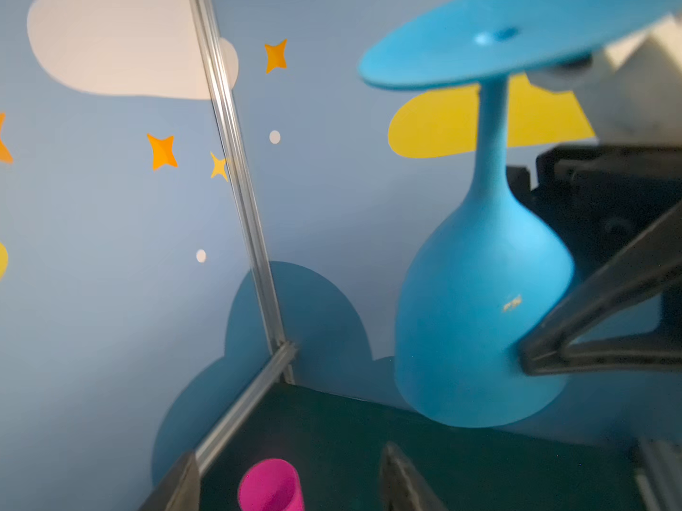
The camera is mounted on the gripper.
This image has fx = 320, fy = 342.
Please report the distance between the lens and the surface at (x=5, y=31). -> about 330 millimetres
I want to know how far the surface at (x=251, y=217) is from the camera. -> about 734 millimetres
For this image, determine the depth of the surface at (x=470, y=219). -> about 139 millimetres
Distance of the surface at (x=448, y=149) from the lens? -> about 587 millimetres
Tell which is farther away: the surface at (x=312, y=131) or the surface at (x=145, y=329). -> the surface at (x=312, y=131)
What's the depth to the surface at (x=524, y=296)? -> about 137 millimetres
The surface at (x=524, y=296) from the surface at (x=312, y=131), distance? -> about 575 millimetres
